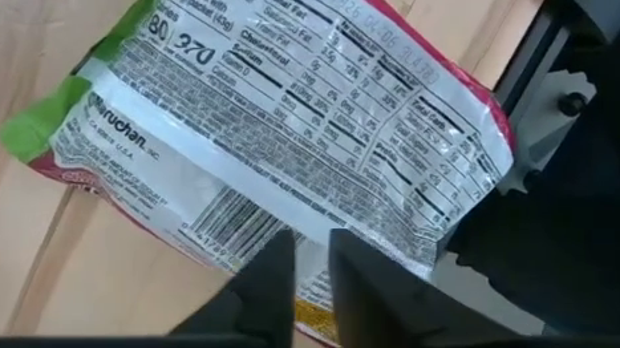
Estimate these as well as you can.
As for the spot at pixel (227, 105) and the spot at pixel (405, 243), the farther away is the spot at pixel (405, 243).
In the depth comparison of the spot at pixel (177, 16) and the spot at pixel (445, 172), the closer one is the spot at pixel (177, 16).
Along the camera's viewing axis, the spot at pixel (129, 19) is twelve centimetres out.
